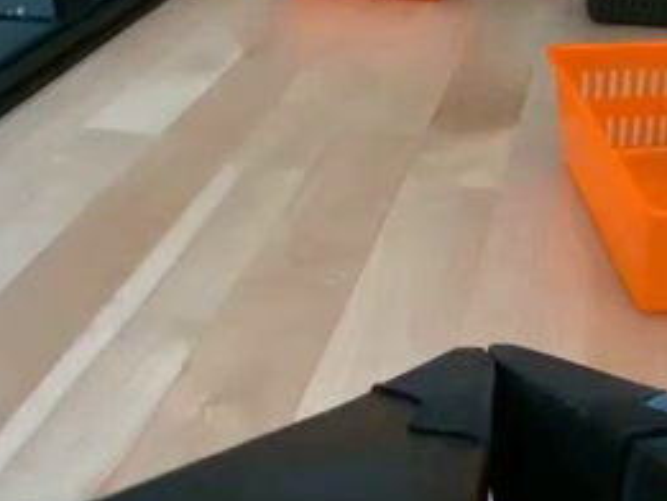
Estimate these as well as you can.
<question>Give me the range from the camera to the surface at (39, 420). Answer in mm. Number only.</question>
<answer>298</answer>
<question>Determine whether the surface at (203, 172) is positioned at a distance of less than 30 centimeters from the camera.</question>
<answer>nope</answer>
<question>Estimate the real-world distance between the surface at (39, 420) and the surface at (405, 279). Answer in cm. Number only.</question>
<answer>14.9</answer>
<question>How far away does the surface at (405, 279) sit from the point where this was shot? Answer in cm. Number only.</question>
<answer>34.8</answer>
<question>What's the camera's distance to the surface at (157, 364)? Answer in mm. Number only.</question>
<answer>317</answer>
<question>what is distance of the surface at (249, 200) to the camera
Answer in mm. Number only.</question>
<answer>410</answer>
